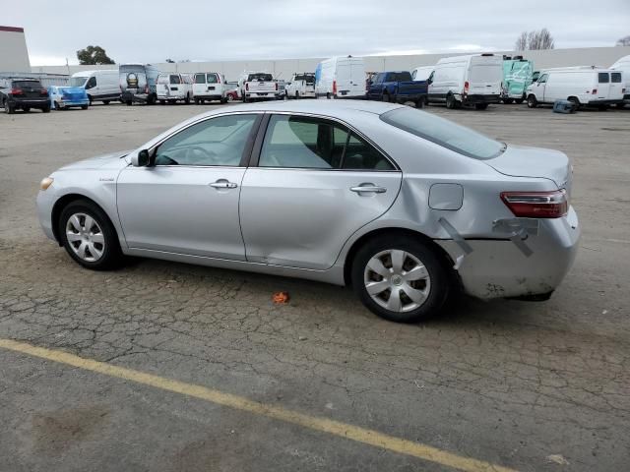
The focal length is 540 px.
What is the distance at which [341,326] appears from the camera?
3941 millimetres

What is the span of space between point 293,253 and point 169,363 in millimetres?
1223

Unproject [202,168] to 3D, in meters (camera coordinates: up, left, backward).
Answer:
(0.54, 0.91, -4.36)

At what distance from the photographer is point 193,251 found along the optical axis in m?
4.49

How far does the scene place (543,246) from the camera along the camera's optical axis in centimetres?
345

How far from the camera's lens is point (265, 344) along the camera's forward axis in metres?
3.68

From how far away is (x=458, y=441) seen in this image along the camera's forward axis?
268cm

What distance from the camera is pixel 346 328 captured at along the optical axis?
3.90m

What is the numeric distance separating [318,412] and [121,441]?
101 cm

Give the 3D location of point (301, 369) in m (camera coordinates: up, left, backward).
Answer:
(-0.82, 0.08, -3.36)

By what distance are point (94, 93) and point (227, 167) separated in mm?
36279

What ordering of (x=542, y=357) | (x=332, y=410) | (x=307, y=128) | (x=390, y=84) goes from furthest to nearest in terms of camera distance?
(x=390, y=84), (x=307, y=128), (x=542, y=357), (x=332, y=410)

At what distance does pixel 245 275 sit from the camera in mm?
4949

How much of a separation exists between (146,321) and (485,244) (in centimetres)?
249

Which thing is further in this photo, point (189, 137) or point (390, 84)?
point (390, 84)

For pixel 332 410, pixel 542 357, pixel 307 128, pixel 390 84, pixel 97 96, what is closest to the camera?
pixel 332 410

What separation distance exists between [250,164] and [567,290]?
2809 mm

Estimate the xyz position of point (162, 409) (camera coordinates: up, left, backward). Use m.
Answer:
(-0.95, 0.83, -2.96)

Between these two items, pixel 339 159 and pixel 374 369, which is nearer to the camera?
pixel 374 369

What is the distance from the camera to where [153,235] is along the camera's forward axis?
4.62 metres

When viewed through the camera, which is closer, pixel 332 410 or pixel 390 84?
pixel 332 410

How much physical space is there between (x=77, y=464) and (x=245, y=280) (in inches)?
96.2

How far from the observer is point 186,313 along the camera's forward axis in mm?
4180
